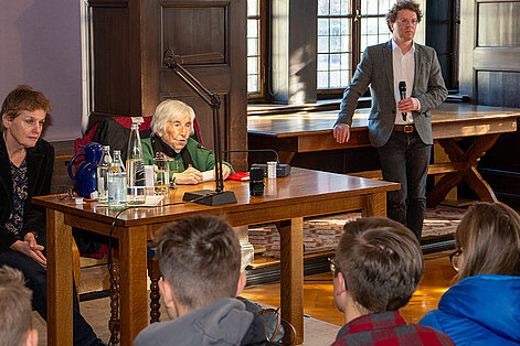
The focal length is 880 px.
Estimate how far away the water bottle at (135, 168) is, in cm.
374.8
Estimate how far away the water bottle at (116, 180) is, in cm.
355.9
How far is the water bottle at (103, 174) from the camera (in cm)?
368.6
